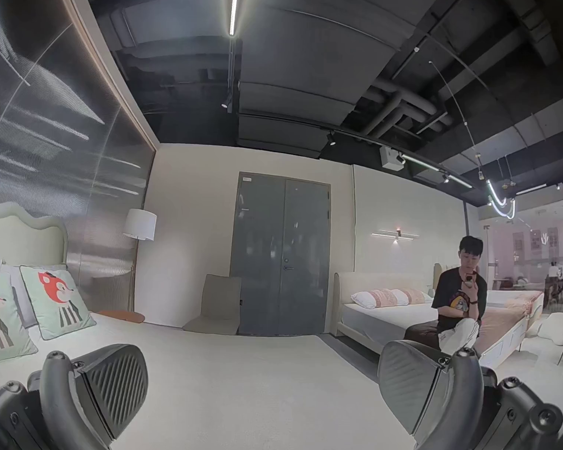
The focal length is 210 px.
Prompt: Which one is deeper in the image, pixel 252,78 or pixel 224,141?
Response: Pixel 224,141

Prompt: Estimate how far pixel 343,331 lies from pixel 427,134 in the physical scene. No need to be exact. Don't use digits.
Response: Three hundred ninety-eight centimetres

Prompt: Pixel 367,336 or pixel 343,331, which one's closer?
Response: Pixel 367,336

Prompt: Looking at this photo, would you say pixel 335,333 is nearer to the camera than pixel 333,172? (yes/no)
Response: Yes

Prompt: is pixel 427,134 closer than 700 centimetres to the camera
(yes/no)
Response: Yes

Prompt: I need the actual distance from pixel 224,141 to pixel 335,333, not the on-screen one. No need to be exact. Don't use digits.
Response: Three hundred thirty-six centimetres

